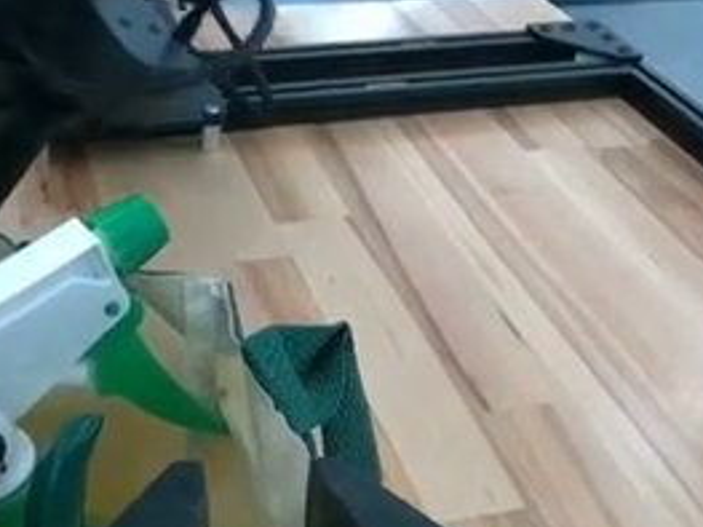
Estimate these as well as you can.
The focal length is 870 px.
### Can you tell how far point (263, 498) is from the camera? (in centimeters) No need to be exact.
The camera is 18 centimeters from point (263, 498).

### Between point (199, 153) and point (298, 354), which is further from where the shot was taken?
My answer is point (199, 153).

### So which is further, point (169, 498) or point (554, 177)?
Point (554, 177) sits farther back.

### how far away is point (298, 354) from point (263, 498)
(in centimeters) No need to be exact.
Roughly 3 centimeters.

